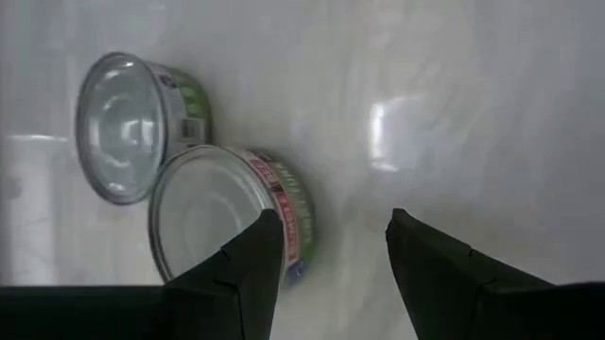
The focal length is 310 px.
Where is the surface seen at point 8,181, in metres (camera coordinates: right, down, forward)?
(-0.319, 0.009, 0.326)

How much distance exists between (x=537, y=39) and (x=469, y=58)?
0.022 meters

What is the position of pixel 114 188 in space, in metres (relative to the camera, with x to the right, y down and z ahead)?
(-0.109, 0.009, 0.174)

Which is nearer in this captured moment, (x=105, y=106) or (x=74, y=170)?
(x=105, y=106)

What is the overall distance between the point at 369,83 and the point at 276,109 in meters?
0.050

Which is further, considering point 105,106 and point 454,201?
point 105,106

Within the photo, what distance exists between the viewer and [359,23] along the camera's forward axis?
136 millimetres

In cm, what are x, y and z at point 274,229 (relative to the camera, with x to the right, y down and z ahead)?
(-0.9, 1.6, 9.0)

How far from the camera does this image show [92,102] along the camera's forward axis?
7.26 inches

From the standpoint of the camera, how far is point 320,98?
14.8 centimetres

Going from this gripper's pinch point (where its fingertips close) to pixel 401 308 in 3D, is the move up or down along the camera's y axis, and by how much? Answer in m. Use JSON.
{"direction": "down", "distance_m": 0.042}

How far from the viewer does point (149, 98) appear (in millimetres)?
160

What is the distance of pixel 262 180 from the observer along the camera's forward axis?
132mm

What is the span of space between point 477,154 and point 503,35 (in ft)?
0.146

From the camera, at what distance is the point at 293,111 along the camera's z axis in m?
0.156

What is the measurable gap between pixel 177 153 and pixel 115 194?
1.85 inches

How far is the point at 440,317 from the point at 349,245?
0.256ft

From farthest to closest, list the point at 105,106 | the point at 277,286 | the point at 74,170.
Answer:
the point at 74,170 → the point at 105,106 → the point at 277,286

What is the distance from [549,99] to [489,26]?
0.034 m

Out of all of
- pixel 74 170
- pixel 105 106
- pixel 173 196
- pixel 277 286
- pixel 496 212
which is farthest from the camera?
pixel 74 170

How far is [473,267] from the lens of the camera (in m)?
0.064

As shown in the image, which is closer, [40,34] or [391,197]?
[391,197]

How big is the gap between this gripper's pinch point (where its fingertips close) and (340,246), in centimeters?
4.4

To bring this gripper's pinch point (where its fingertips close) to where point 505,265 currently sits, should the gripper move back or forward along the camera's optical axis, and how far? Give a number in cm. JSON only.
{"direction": "back", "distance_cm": 4.5}

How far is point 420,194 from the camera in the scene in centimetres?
13.0

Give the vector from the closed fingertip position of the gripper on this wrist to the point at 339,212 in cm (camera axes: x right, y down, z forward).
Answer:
(0.7, 0.0, 3.9)

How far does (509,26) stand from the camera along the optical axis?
11.1 cm
